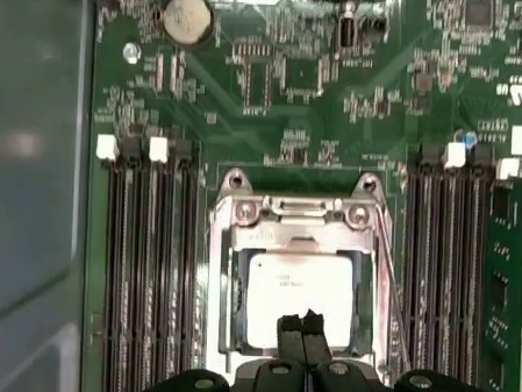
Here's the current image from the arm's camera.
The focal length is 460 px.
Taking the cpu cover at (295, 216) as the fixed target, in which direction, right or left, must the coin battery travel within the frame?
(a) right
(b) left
a
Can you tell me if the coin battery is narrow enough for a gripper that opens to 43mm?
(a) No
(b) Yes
b
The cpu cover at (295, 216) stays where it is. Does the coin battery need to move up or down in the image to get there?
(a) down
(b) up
a
